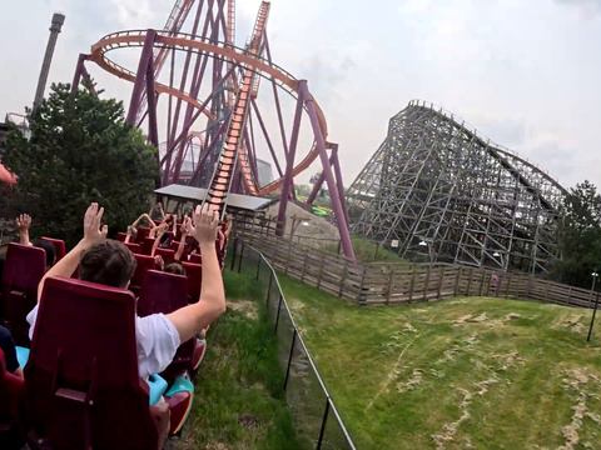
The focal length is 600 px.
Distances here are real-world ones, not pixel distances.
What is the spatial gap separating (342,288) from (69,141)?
760cm

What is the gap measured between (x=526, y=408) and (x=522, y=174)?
26071mm

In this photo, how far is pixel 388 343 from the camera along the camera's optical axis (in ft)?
39.7

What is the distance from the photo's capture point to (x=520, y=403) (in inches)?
377

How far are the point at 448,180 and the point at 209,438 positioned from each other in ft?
104

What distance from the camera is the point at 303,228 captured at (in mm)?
30934

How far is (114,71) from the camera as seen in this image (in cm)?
2605

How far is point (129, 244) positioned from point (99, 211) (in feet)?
10.7

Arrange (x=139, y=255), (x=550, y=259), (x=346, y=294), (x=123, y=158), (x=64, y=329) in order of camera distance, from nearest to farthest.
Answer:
(x=64, y=329) < (x=139, y=255) < (x=123, y=158) < (x=346, y=294) < (x=550, y=259)

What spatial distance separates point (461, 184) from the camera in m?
34.0

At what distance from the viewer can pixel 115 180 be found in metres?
13.1

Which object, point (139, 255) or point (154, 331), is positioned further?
point (139, 255)

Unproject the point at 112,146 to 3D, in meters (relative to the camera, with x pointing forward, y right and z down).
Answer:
(13.02, -4.14, -1.72)

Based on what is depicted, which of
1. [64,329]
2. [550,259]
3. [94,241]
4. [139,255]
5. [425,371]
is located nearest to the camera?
[64,329]

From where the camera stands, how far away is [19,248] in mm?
3696

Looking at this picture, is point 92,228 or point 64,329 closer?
point 64,329

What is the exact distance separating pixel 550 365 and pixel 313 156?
2395cm

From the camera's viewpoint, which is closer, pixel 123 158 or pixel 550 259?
pixel 123 158

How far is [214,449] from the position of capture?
4.17m

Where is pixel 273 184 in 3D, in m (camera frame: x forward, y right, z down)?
(35.06, -1.58, -2.38)

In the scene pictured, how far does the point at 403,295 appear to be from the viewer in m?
16.6

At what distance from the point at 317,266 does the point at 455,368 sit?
6.40 m

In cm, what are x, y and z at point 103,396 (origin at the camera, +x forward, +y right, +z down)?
(201, -67, 58)
